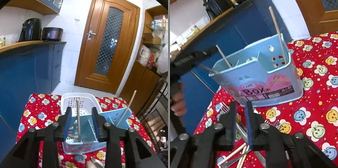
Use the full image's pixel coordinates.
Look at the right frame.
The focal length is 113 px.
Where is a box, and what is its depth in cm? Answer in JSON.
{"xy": [257, 81], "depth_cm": 22.5}
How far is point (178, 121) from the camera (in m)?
0.182
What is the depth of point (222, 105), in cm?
39.9
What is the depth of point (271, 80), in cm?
21.7
